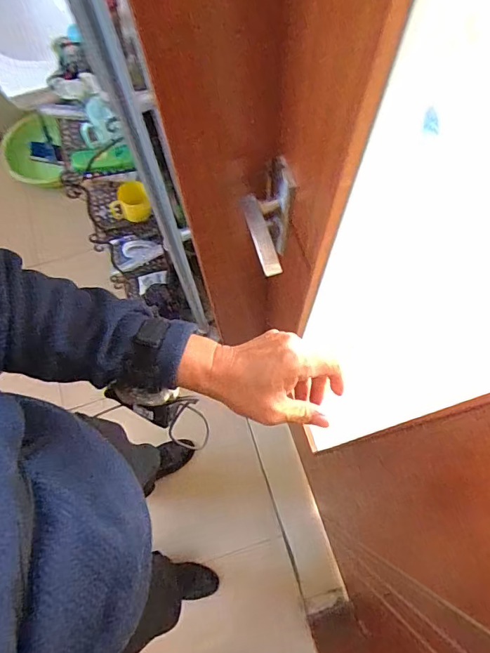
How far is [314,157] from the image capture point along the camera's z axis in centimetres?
41.0

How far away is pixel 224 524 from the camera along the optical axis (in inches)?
53.64

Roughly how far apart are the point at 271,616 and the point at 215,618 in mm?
168

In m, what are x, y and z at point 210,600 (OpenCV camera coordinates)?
(-0.103, 0.829, 1.312)

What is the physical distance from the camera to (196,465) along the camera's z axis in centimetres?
138.3

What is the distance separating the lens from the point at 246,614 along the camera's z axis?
4.249 feet

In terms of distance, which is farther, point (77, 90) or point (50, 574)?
point (77, 90)

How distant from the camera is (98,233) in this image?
3.864 feet

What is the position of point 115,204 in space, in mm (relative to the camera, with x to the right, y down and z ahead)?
(-338, -318, 1133)

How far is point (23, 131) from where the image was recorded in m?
1.682

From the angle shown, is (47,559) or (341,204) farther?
(341,204)

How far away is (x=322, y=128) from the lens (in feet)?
1.256

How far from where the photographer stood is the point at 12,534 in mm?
322

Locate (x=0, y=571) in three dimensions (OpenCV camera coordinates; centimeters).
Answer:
(-16.8, 16.8, 29.8)

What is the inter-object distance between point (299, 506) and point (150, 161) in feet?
3.461

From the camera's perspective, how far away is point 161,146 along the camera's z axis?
0.947m

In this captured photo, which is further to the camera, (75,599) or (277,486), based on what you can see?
(277,486)

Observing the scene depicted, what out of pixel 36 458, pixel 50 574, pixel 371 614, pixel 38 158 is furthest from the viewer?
pixel 38 158

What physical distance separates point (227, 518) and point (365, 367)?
0.691 meters

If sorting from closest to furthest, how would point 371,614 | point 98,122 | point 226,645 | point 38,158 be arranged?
1. point 98,122
2. point 371,614
3. point 226,645
4. point 38,158

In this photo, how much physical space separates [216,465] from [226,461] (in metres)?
0.035

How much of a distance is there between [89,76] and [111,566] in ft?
3.269

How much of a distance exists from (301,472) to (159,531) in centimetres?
48.5
